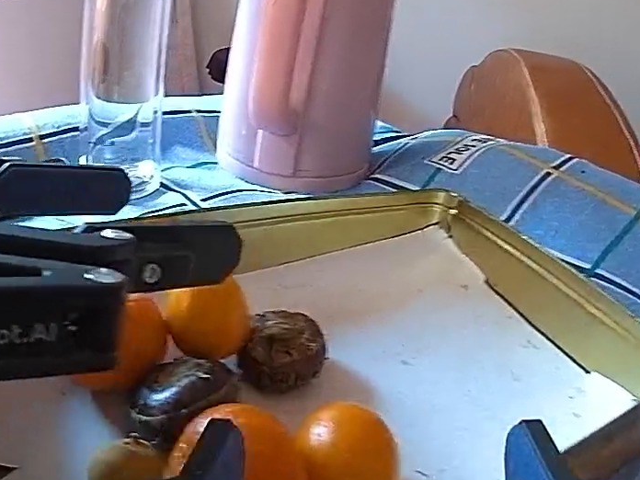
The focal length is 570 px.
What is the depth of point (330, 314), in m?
0.293
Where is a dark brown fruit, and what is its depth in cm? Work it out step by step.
Position in the image: (280, 355)
Endpoints: (239, 351), (325, 351)
Apparent size = 325 - 239 = 86 px
Actual size ≈ 3.7 cm
Depth = focal length × actual size / apparent size = 570 × 3.7 / 86 = 24.5 cm
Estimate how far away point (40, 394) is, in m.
0.203
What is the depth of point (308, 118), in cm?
41.7
